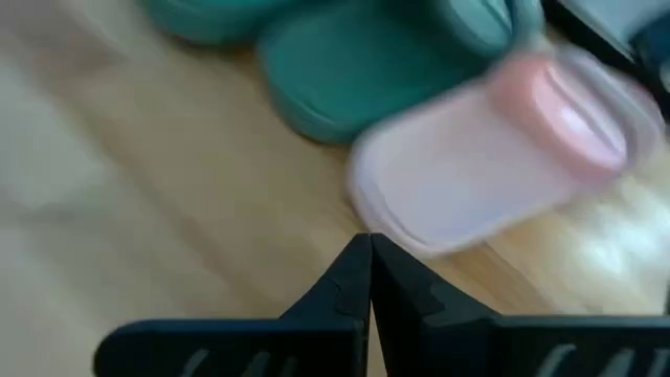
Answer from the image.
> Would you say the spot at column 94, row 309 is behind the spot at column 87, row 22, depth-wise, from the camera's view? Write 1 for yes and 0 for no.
0
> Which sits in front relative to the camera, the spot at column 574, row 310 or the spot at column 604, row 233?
spot at column 574, row 310
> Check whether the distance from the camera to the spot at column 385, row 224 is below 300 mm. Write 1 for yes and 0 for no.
1
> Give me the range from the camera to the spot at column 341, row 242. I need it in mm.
183
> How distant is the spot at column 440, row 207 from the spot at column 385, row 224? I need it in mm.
35
